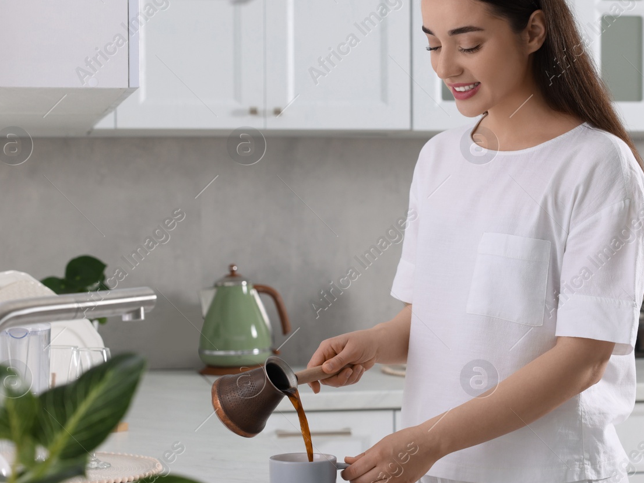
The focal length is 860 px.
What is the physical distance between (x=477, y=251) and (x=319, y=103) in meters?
1.05

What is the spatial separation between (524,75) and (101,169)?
5.07 feet

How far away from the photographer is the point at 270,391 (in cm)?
95

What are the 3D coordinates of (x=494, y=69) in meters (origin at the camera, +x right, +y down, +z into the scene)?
(0.23, -0.23, 1.15)

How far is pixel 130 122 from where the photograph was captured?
2.11m

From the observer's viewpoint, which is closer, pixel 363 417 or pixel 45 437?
pixel 45 437

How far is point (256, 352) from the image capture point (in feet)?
7.54

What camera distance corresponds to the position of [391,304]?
255 centimetres

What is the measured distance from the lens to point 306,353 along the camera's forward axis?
251 cm

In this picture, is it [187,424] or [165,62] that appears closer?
[187,424]

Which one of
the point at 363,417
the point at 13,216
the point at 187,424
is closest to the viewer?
the point at 187,424

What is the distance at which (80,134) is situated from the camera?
2383mm

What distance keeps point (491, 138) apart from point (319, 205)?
131 cm

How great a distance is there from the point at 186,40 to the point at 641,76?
1186 millimetres

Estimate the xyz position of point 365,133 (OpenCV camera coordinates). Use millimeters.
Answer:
(115, -289, 2306)

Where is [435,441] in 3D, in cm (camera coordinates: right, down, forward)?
(14, 24, 104)

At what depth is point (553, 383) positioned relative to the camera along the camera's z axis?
41.8 inches

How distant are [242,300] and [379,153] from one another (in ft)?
2.05

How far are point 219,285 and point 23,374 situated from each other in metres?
1.26

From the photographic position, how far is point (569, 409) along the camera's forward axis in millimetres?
1135

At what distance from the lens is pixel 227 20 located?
212cm

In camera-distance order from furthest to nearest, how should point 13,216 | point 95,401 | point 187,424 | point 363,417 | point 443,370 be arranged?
point 13,216 → point 363,417 → point 187,424 → point 443,370 → point 95,401
